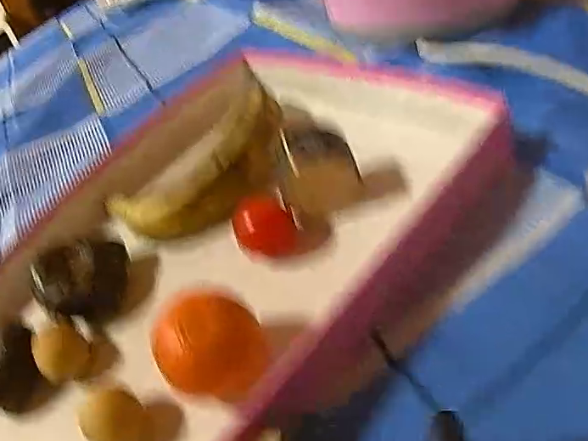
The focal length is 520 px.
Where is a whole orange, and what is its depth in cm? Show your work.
Pixel: (211, 347)
Edge pixels: (202, 395), (220, 292)
Span in the image = sqrt((220 - 202)**2 + (395 - 292)**2) = 105 px
Real span ~ 3.5 cm
Depth = focal length * real span / span in the image = 520 * 3.5 / 105 = 17.3 cm
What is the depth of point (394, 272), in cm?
18.2
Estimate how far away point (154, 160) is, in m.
0.28
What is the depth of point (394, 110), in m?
0.25
